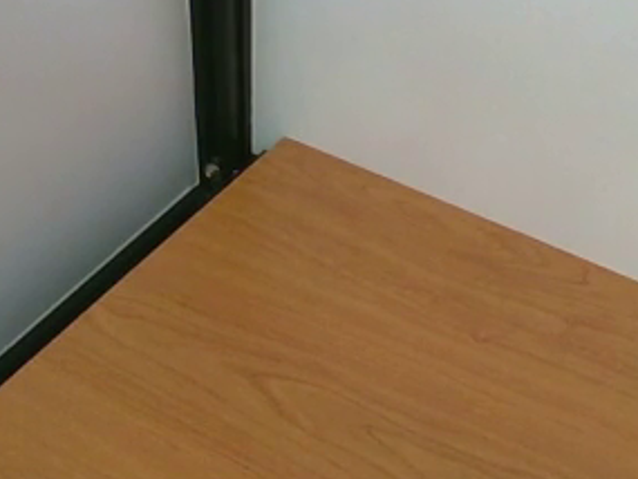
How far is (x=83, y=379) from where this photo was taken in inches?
18.10

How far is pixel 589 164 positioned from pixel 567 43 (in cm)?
7.4

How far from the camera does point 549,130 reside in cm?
52.9

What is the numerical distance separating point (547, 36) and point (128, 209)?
0.965ft

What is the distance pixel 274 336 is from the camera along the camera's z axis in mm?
492

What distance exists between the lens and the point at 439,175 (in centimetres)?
58.9

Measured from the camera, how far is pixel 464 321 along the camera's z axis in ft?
1.677

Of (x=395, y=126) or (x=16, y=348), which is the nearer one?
(x=16, y=348)

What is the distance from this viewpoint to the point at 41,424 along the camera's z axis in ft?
1.431

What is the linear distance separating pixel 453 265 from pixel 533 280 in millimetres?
51

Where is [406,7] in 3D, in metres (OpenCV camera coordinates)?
(0.052, -0.136, 0.538)

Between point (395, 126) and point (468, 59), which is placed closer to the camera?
point (468, 59)

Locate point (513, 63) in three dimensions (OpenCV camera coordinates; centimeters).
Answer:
(11.3, -10.1, 51.9)

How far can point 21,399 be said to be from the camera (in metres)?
0.447

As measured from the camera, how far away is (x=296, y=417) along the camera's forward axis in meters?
0.449

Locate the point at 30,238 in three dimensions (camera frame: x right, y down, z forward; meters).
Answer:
(-0.171, 0.000, 0.531)

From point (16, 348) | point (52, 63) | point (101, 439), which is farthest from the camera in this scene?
point (16, 348)

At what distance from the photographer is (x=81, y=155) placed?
21.58 inches

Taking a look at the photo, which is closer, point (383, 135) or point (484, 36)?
point (484, 36)

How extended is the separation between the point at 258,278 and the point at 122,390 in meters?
0.112

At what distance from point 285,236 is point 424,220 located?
93 millimetres

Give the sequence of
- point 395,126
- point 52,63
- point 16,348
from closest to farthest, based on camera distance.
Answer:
point 52,63 < point 16,348 < point 395,126

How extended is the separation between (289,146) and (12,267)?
8.24 inches
